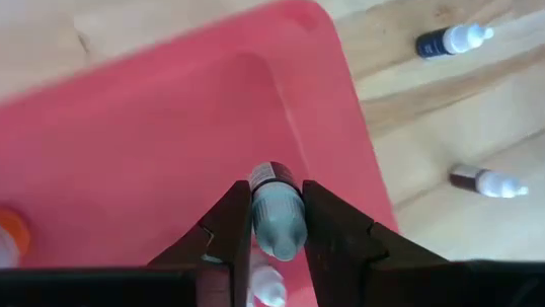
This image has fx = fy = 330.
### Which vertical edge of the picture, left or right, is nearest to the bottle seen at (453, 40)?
Right

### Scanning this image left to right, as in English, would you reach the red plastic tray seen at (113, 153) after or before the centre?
Before

